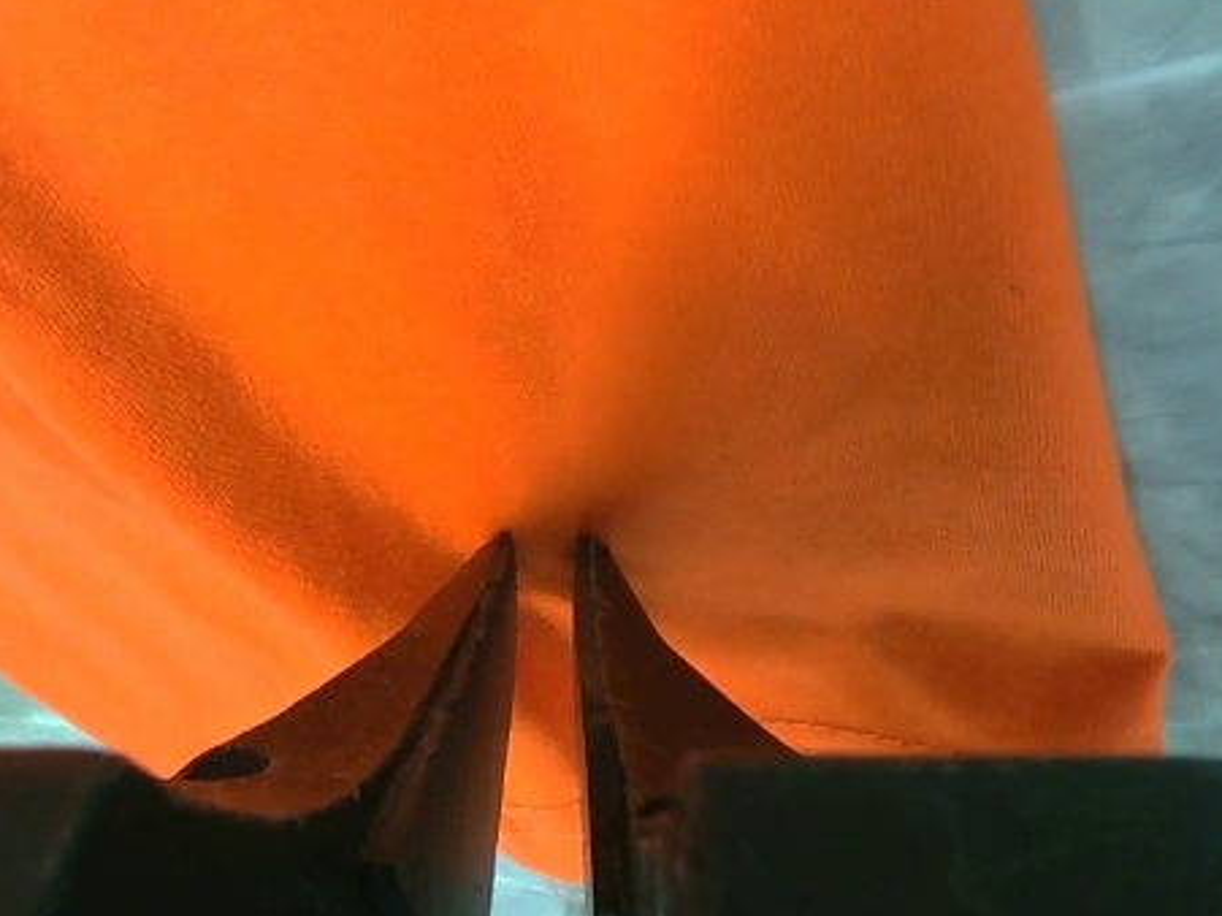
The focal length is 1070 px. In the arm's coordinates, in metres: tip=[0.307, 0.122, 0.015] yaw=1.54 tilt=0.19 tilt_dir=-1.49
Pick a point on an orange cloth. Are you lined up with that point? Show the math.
Orange cloth: at (237, 204)
Spot straight below the gripper: (542, 568)
Error right in the image ≈ -0.031 m
Error up in the image ≈ 0.058 m
Image right, in the arm's axes = (cos(yaw), sin(yaw)) = (cos(1.54), sin(1.54)) = (0.031, 1.000)
Image up, in the arm's axes = (-sin(yaw), cos(yaw)) = (-1.000, 0.031)
Move = error right × image right + error up × image up = -0.031 × (0.031, 1.000) + 0.058 × (-1.000, 0.031) = (-0.059, -0.029) m
Target = tip + move = (0.307, 0.122) + (-0.059, -0.029) = (0.248, 0.093) m
Length of the move = √((-0.059)² + (-0.029)²) = 0.066 m
Lined up (within 0.02 m)? 0.066 ≥ 0.02, so no
